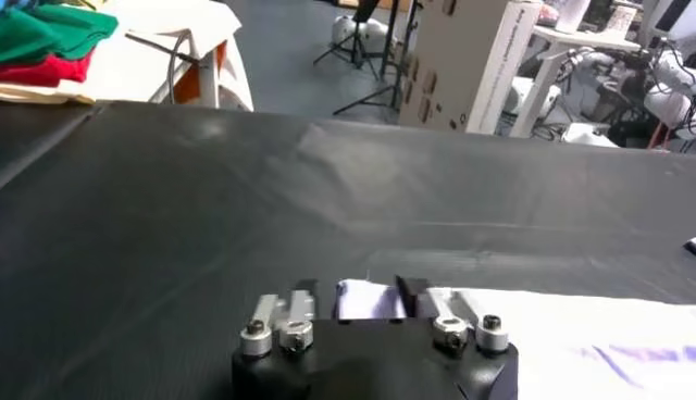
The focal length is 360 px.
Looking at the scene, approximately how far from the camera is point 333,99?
2.487 m

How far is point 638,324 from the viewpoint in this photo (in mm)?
235

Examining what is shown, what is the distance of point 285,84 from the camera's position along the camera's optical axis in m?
2.574

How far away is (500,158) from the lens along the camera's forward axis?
15.57 inches

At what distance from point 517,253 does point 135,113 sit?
0.380m

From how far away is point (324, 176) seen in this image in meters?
0.322

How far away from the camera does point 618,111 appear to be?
1.963 metres

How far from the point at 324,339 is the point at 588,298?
0.199 meters

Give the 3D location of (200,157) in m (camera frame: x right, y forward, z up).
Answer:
(-0.132, 0.318, 0.039)

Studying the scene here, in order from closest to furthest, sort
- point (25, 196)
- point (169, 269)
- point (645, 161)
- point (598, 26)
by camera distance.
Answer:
1. point (169, 269)
2. point (25, 196)
3. point (645, 161)
4. point (598, 26)

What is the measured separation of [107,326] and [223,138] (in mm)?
204

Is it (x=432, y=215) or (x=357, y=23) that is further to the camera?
(x=357, y=23)

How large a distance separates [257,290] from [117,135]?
223 millimetres

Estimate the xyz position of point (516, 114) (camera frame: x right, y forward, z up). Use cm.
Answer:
(122.8, 260.1, 63.0)

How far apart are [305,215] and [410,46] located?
191.6 cm

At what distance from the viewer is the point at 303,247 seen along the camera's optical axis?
0.252 meters

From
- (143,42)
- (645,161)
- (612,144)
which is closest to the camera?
(645,161)

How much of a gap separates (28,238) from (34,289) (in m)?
0.046

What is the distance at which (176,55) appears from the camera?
509mm

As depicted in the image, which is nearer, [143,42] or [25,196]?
[25,196]

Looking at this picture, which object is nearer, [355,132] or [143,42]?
[355,132]

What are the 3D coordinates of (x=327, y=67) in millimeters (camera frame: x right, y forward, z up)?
(-171, 2978, 1109)

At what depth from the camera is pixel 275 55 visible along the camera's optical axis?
3035 millimetres
